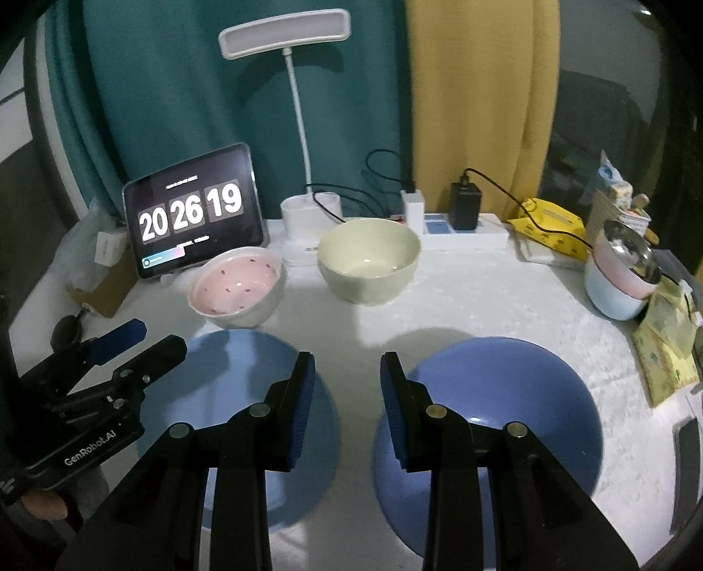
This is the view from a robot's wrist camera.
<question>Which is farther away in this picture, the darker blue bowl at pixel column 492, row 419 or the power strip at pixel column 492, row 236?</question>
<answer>The more distant is the power strip.</answer>
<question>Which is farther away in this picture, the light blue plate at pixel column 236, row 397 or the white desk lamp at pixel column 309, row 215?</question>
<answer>The more distant is the white desk lamp.</answer>
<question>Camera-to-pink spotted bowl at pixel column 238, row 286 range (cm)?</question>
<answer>Estimated at 36 centimetres.</answer>
